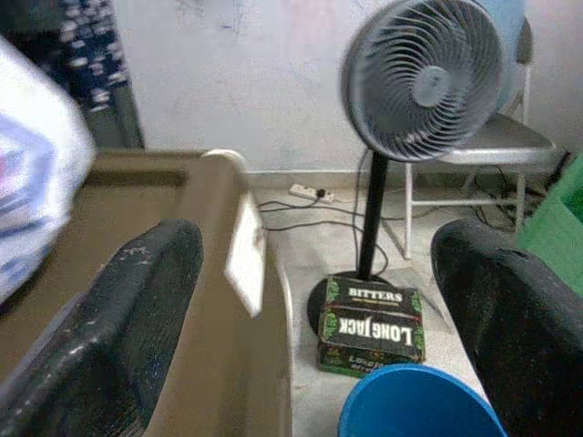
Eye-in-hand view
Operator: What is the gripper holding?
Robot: Nothing.
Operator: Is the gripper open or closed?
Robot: Open.
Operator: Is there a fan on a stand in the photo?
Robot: Yes, there is.
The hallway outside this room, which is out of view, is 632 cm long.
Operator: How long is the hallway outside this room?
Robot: The hallway is 632 cm long.
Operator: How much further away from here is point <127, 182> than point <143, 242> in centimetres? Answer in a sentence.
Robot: From the camera, point <127, 182> is more distant than point <143, 242> by 23cm.
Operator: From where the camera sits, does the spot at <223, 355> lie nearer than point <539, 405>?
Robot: Nope
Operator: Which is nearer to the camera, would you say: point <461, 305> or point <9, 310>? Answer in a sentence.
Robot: In the comparison between point <461, 305> and point <9, 310>, the closer to the camera is point <461, 305>.
